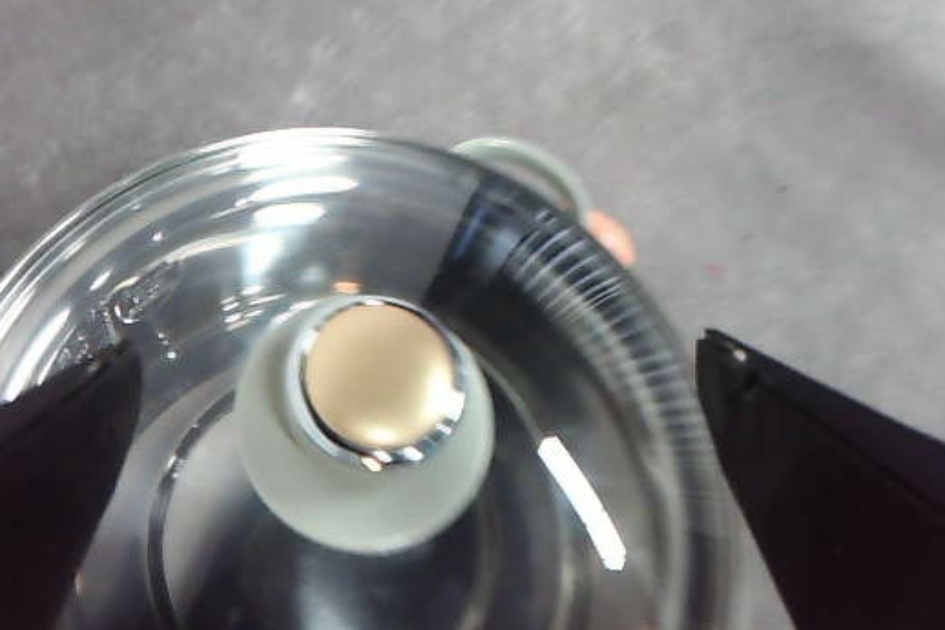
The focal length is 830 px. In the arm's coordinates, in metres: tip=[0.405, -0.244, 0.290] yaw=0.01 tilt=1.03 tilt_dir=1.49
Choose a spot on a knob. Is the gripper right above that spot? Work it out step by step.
Knob: at (380, 386)
Where the gripper would land: (363, 542)
Gap right in the image ≈ 0.000 m
Gap up in the image ≈ 0.031 m
Image right, in the arm's axes = (cos(yaw), sin(yaw)) = (cos(0.01), sin(0.01)) = (1.000, 0.010)
Image up, in the arm's axes = (-sin(yaw), cos(yaw)) = (-0.010, 1.000)
Move = gap right × image right + gap up × image up = 0.000 × (1.000, 0.010) + 0.031 × (-0.010, 1.000) = (0.000, 0.031) m
Goal = tip + move = (0.405, -0.244) + (0.000, 0.031) = (0.405, -0.213) m
Distance to move = √(0.000² + 0.031²) = 0.031 m
Lined up (within 0.02 m)? 0.031 ≥ 0.02, so no
